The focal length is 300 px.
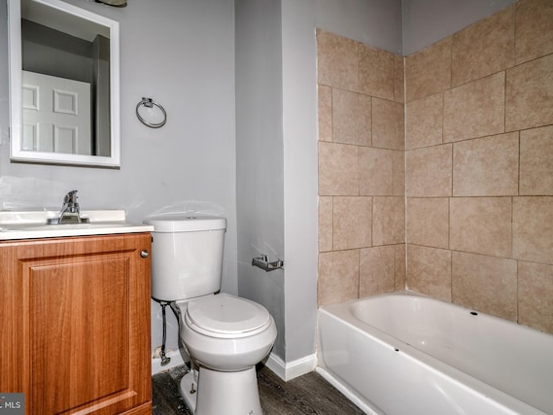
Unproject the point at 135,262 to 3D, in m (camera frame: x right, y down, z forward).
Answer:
(-0.57, 0.22, 1.20)

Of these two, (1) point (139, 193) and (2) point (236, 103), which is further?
(2) point (236, 103)

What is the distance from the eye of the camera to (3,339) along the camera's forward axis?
3.10 ft

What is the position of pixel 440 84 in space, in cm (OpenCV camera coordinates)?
(98, -74, 185)

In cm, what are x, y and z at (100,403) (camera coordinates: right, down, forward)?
(-66, 74, 113)

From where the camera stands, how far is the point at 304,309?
1.68m

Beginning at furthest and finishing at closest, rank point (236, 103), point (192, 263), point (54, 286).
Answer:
point (236, 103)
point (192, 263)
point (54, 286)

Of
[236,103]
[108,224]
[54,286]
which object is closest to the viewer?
[54,286]

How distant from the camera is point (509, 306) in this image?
1544 millimetres

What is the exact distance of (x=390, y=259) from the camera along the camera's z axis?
202 cm

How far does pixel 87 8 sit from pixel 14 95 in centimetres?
59

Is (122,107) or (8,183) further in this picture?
(122,107)

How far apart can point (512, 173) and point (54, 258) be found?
2005 mm

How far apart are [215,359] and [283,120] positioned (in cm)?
116

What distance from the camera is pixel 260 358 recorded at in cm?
122

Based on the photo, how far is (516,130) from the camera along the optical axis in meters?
1.50

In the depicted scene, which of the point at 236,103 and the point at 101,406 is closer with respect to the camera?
the point at 101,406

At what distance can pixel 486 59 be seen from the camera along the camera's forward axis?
1.62 m

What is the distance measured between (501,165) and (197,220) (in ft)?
5.15

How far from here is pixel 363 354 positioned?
1.41 meters

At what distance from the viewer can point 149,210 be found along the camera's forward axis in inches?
65.9

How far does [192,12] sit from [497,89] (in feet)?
5.72

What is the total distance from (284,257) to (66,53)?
1468 mm
